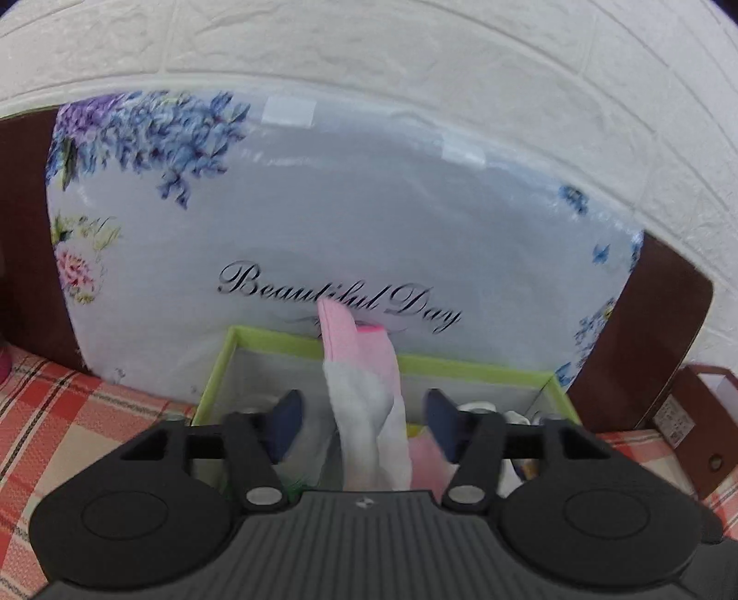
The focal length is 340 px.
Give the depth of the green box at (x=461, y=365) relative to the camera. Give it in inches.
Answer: 10.4 in
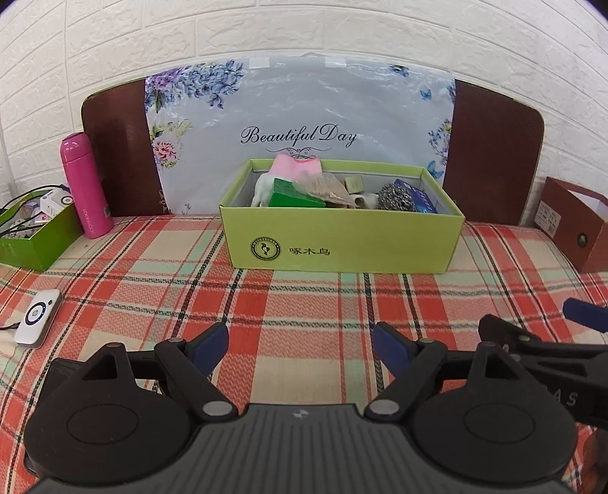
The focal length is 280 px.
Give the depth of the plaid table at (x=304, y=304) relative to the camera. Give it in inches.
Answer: 12.0 in
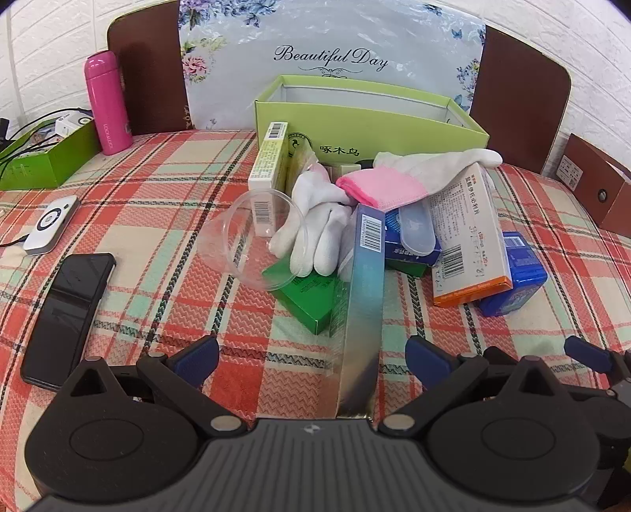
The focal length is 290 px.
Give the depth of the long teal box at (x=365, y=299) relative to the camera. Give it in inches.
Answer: 6.5 in
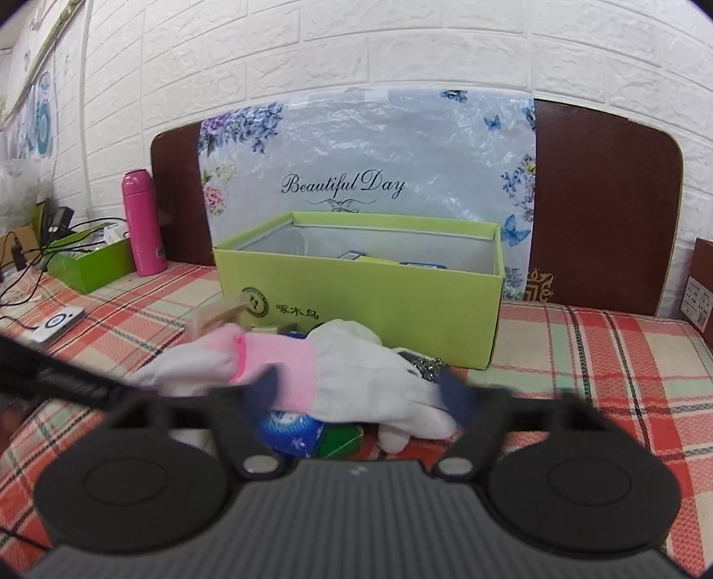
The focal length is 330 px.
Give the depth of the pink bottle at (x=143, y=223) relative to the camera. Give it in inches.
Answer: 19.9 in
